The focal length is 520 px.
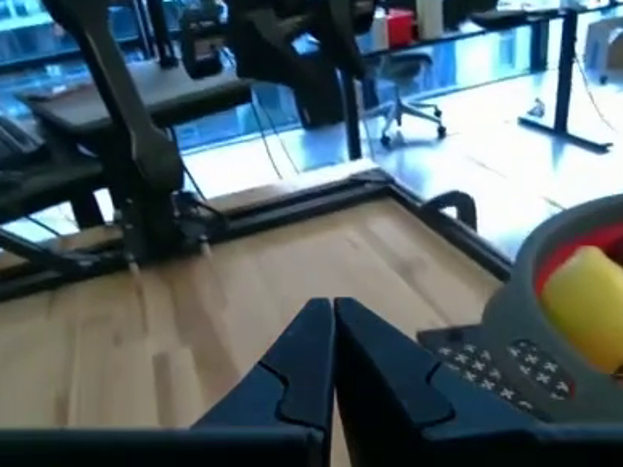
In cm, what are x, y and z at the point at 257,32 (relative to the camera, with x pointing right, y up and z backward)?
(-4.1, 15.2, -39.1)

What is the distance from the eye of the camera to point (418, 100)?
395.2 centimetres

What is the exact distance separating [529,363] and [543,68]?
4.703 meters

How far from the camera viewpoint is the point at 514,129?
11.822ft

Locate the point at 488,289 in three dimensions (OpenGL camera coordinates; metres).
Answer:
(0.205, -0.065, -0.612)

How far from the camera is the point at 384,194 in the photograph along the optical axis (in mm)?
871

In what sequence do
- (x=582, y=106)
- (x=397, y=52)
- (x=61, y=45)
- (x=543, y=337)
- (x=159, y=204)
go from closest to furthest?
1. (x=543, y=337)
2. (x=159, y=204)
3. (x=397, y=52)
4. (x=61, y=45)
5. (x=582, y=106)

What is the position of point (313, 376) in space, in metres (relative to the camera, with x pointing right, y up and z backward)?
(0.000, -0.019, -0.070)

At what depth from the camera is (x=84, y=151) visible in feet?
3.447

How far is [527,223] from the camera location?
2.531 meters

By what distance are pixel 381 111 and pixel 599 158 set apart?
1.423m

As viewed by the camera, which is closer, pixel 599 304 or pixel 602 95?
pixel 599 304

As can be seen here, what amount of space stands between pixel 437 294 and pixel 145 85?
885 mm

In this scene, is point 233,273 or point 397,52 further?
point 397,52

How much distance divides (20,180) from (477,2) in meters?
2.456

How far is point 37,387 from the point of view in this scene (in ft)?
1.808

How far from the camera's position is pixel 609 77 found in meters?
4.310

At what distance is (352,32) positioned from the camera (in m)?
0.419

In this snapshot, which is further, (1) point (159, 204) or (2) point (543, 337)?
(1) point (159, 204)

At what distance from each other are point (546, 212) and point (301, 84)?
2.474 m

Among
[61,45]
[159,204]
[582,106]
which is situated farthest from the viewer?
[582,106]

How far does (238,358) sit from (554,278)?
1.251 ft

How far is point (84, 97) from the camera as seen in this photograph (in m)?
1.157
